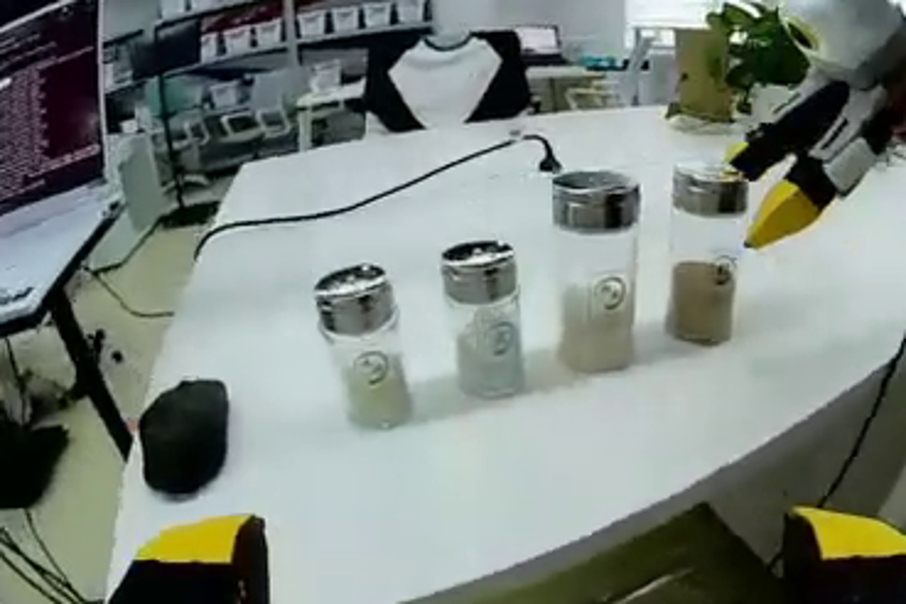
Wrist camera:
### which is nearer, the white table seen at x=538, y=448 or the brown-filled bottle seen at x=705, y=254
The nearer one is the white table.

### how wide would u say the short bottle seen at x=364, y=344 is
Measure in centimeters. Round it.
Around 4 cm across.

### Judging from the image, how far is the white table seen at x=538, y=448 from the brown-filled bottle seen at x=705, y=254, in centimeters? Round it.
That's roughly 17 cm.

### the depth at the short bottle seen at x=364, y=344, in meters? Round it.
0.28 m or so.

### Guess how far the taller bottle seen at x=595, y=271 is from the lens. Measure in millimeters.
Roughly 313 mm.

